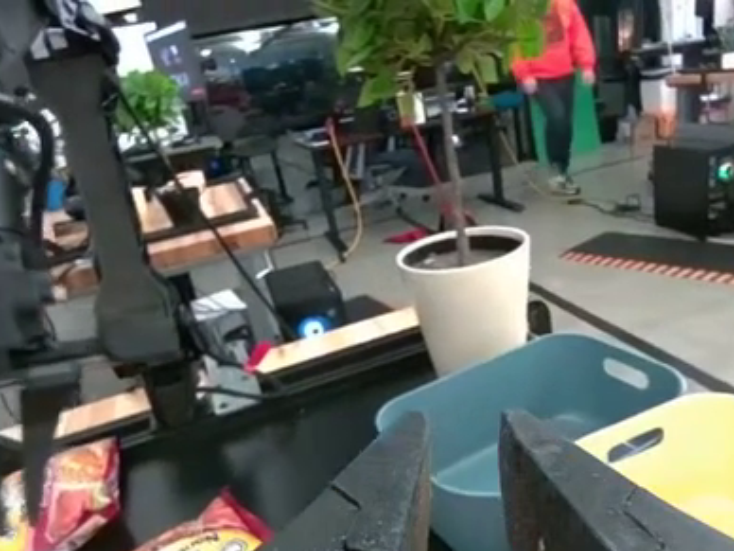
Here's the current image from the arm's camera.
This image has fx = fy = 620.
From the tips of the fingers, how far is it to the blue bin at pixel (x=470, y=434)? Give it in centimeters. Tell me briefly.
About 41.0 cm straight-line.
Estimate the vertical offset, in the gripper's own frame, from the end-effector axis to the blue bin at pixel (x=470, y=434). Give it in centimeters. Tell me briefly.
You'd move 20.1 cm down.
